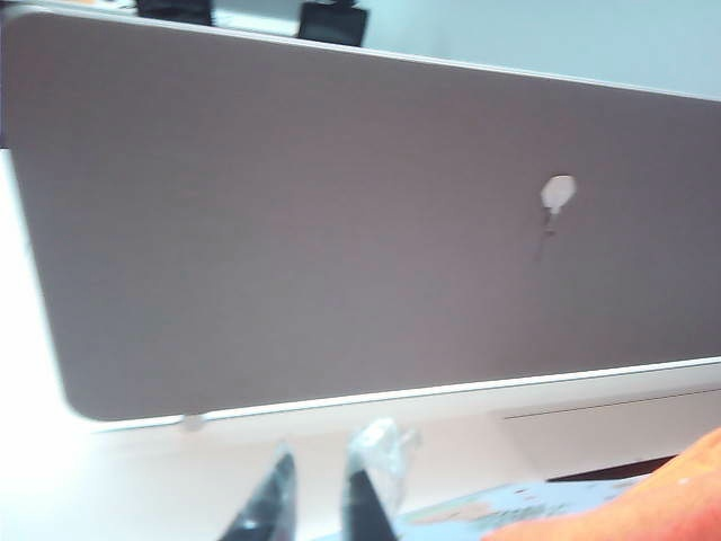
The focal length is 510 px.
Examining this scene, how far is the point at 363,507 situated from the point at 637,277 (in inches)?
21.52

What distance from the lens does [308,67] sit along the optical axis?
1.089 ft

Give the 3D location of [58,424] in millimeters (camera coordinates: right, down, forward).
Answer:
(-284, 139, 467)

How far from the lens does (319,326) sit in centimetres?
45.9

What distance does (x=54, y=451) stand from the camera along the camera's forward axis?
44.3 cm

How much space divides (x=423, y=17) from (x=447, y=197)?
1791mm

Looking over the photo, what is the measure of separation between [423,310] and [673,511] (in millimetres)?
292

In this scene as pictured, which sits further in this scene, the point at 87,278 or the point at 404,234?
the point at 404,234

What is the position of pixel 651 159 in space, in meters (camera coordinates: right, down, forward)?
(0.253, -0.101, 0.463)

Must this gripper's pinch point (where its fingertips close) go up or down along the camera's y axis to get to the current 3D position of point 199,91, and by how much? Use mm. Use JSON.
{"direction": "up", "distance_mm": 150}

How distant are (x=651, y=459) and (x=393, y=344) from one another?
30.3 cm

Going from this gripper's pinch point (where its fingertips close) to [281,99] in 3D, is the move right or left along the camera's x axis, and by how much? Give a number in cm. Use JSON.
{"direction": "left", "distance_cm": 5.0}

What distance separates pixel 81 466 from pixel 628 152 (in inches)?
21.33

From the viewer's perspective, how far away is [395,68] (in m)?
0.350

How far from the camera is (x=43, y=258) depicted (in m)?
0.350

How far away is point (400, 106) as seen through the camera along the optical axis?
36.6 cm

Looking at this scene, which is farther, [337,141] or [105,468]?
[105,468]

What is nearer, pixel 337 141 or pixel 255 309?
pixel 337 141

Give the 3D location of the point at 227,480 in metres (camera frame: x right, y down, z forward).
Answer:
(-0.124, 0.181, 0.445)

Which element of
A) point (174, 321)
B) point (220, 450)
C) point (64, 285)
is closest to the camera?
point (64, 285)

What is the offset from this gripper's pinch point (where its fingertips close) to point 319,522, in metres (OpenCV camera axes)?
(-0.033, 0.170, 0.331)

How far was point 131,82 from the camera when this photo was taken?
1.009ft

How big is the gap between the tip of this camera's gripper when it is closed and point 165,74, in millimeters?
290

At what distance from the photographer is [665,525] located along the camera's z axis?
8.08 inches

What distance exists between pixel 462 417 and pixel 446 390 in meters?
0.036

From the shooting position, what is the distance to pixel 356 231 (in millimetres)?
414

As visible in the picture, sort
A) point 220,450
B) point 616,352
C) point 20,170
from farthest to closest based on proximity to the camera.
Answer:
point 616,352
point 220,450
point 20,170
